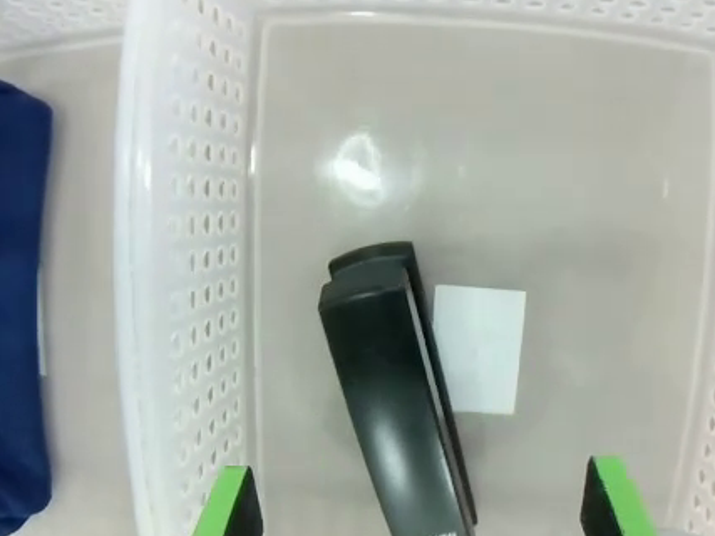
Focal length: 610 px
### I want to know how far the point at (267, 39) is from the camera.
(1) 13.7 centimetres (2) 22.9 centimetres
(2)

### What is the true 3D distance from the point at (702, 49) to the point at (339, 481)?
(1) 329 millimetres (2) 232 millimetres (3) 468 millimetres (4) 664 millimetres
(2)

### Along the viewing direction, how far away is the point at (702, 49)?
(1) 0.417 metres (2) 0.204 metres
(2)

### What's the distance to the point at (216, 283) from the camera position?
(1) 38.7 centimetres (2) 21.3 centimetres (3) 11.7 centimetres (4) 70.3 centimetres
(2)

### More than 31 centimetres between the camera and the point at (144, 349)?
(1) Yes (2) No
(2)

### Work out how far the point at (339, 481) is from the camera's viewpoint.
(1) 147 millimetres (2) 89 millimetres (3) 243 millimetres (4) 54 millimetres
(3)

